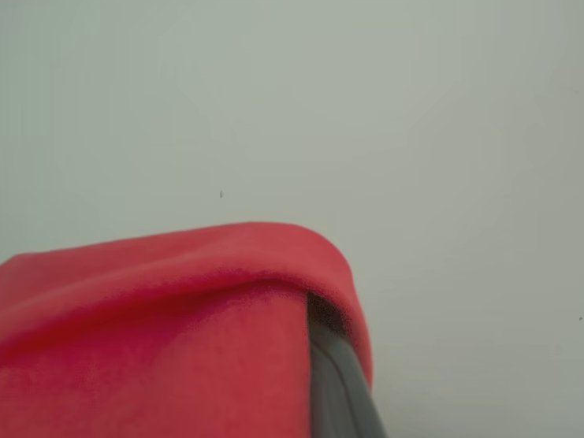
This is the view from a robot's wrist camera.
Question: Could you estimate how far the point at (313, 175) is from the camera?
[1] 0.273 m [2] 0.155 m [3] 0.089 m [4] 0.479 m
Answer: [4]

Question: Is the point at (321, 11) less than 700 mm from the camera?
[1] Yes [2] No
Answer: [1]

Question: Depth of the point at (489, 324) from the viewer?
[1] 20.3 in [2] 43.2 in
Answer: [1]

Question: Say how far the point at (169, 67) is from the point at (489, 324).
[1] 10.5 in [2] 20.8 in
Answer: [2]

